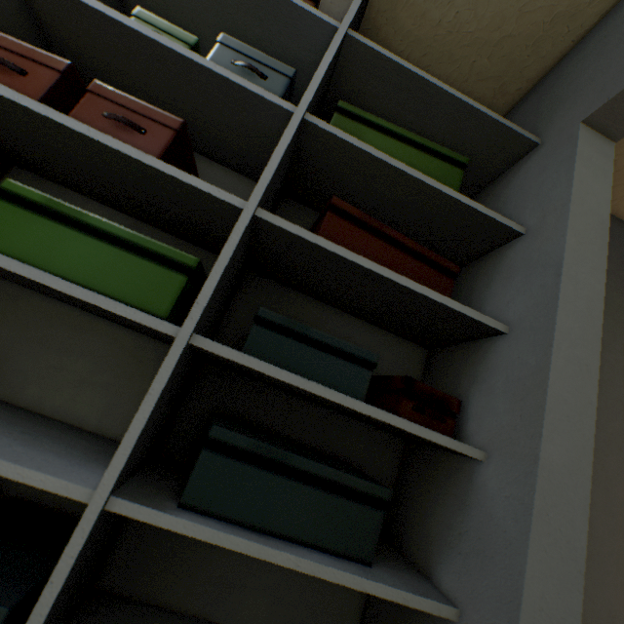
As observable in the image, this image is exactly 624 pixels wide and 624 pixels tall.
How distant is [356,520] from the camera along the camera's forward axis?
0.64 m

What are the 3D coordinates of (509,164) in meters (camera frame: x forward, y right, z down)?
(1.06, 0.67, -0.50)

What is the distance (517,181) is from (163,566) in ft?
4.84

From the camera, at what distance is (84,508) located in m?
0.76

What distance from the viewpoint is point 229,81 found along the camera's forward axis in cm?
75

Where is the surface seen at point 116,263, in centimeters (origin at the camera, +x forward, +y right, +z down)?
(62, -39, -10)

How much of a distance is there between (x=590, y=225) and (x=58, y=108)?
1.24 m

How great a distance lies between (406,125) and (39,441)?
51.5 inches

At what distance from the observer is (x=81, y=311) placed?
0.85 m

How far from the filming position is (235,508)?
0.58 m

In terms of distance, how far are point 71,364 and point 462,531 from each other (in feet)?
3.33

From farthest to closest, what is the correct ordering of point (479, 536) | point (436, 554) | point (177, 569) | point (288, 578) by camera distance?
point (288, 578) > point (177, 569) > point (436, 554) > point (479, 536)

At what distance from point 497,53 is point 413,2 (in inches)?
13.3

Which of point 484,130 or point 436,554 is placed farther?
point 484,130

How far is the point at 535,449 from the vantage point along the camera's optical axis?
582 mm

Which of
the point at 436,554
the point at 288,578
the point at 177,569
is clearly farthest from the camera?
the point at 288,578

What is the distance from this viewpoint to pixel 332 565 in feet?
1.85

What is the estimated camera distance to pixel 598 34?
3.01 ft

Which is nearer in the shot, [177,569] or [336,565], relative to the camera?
[336,565]

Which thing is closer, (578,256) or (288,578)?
(578,256)

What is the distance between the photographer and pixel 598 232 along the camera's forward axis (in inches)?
29.6

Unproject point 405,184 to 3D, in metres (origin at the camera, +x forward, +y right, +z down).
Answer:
(0.85, 0.25, -0.35)

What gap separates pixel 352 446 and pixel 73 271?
83 centimetres
